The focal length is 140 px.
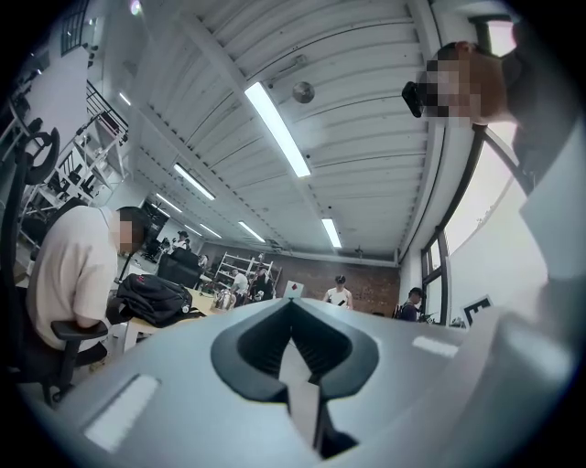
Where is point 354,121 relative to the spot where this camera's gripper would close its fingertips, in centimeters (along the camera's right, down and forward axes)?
(65.3, -126.8, 103.7)

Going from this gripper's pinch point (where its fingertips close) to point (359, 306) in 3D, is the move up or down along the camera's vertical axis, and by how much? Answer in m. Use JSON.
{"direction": "down", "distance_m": 1.837}

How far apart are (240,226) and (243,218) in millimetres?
697

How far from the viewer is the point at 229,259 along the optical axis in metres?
5.238

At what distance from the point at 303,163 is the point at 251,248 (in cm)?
438.5

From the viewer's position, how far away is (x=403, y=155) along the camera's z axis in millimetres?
1253

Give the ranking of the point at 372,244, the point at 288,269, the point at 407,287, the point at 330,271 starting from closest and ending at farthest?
the point at 407,287
the point at 372,244
the point at 330,271
the point at 288,269

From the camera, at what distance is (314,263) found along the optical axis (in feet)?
14.438

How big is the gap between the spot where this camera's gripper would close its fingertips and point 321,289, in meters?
4.168

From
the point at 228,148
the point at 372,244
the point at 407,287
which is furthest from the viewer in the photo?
the point at 372,244

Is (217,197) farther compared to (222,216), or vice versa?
(222,216)

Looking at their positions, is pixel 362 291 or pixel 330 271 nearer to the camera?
pixel 362 291

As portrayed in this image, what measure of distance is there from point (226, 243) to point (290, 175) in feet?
15.209

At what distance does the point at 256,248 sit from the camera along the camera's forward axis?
523.5cm

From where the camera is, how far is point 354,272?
3.690 metres

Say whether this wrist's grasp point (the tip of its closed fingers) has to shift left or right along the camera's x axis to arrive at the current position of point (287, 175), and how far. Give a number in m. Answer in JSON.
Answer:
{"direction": "left", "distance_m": 0.100}

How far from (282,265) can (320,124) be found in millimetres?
4351

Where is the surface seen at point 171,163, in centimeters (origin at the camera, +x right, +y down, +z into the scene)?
(-293.3, -174.7, 248.3)

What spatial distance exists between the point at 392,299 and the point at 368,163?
3.309 m

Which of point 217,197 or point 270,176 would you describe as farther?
point 217,197

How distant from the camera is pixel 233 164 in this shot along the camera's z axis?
224.1 centimetres

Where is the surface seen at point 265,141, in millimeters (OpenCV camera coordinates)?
(-368, -1300, 1677)

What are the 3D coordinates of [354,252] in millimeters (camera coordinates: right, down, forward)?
(1876, 543, 3939)

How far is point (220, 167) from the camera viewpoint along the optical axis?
236.5cm

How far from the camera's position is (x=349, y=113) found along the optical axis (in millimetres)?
1099

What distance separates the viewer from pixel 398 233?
8.269ft

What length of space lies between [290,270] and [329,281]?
138.7 cm
